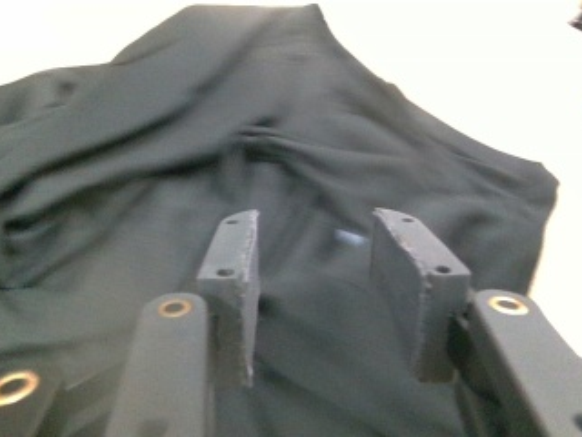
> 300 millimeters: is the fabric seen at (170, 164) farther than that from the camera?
No
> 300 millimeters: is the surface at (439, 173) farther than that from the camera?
No
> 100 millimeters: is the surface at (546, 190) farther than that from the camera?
Yes
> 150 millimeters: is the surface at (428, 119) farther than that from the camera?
Yes
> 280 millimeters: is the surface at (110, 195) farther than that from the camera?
No
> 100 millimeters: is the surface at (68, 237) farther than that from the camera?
Yes
